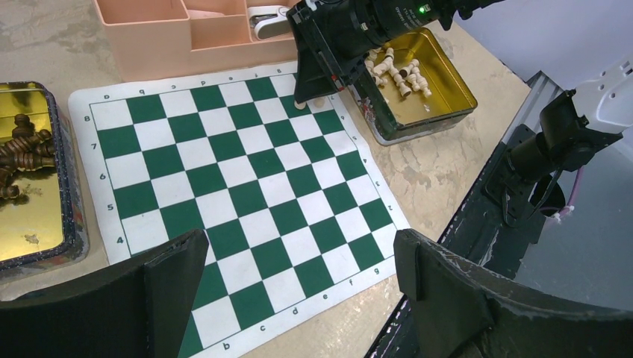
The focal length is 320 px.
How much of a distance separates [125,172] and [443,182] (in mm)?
419

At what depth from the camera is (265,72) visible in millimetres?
459

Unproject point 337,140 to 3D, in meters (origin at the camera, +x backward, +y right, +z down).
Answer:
(-0.448, 0.022, -0.058)

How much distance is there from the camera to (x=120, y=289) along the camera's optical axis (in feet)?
0.271

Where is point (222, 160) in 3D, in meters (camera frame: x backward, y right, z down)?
(-0.383, -0.118, -0.026)

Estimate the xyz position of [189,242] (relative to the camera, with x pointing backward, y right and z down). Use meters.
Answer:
(-0.126, -0.052, 0.024)

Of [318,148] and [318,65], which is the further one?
[318,148]

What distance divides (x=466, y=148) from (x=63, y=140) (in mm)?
536

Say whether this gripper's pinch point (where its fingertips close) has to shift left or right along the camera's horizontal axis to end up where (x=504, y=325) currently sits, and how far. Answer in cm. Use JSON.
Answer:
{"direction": "right", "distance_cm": 4.6}

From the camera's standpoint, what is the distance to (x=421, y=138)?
50.4 centimetres

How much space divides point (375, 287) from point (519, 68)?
0.630m

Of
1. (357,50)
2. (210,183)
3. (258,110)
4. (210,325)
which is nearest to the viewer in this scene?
(210,325)

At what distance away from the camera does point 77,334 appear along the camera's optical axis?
2.68 inches

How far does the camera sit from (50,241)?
0.973 feet

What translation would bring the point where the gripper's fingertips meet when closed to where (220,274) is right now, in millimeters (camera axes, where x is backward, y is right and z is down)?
(-183, -97, 70)

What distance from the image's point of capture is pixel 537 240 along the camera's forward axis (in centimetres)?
48.1

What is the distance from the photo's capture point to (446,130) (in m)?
0.530

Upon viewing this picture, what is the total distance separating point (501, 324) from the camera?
67 mm

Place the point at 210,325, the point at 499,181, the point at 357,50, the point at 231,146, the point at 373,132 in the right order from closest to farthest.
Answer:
the point at 210,325
the point at 357,50
the point at 231,146
the point at 373,132
the point at 499,181

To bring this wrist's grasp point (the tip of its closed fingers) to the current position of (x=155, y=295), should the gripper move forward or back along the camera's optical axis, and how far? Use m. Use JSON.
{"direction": "back", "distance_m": 0.048}

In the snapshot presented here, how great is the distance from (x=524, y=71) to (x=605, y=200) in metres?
0.315

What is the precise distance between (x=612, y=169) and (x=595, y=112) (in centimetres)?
33.9

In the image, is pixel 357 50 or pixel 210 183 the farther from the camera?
pixel 210 183

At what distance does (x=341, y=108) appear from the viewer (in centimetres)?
47.6

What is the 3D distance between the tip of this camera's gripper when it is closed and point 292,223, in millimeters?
233

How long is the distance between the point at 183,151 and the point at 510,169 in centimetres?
48.8

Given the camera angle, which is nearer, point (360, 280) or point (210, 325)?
point (210, 325)
